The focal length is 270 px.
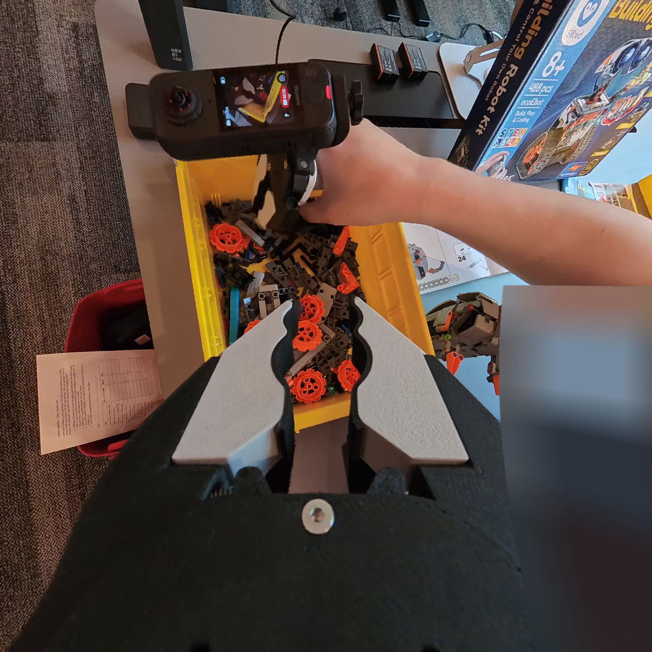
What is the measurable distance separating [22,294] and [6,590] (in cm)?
82.2

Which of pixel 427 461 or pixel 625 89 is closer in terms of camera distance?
pixel 427 461

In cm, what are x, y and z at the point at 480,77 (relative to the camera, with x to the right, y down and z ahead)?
(29.0, -46.7, 51.4)

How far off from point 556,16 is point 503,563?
1.546ft

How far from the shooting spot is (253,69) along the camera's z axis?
16.5 cm

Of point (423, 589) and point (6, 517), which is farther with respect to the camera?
point (6, 517)

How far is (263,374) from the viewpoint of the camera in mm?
87

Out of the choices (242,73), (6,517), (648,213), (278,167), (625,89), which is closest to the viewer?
(242,73)

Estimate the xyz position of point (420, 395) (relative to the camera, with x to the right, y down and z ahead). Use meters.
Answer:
(0.027, 0.020, 0.079)

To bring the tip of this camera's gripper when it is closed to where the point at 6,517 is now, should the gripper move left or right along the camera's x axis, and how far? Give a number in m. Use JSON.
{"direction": "left", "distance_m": 0.887}

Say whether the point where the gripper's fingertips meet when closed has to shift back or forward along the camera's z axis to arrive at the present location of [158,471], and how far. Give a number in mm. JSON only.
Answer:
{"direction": "back", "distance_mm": 91}

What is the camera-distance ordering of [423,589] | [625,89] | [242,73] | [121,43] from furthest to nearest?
[625,89], [121,43], [242,73], [423,589]

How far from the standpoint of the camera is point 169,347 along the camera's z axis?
306mm

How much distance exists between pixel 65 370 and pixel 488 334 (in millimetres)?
864

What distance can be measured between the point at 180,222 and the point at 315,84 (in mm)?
238

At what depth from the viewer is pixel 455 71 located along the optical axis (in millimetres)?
505

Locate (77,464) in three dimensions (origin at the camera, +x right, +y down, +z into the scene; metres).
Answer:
(-0.747, 0.416, 0.823)

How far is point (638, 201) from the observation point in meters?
0.601

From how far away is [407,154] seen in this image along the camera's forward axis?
0.218 metres

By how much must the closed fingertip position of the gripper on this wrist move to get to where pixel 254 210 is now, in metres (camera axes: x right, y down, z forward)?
(-0.085, -0.123, 0.173)

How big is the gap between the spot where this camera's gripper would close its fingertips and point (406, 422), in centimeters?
9.3

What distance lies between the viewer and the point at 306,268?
1.198 feet

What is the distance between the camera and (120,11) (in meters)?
0.353

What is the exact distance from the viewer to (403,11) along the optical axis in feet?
4.996

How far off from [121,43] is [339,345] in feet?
1.546

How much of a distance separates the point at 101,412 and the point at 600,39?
1.079 meters

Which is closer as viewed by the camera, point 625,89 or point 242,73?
point 242,73
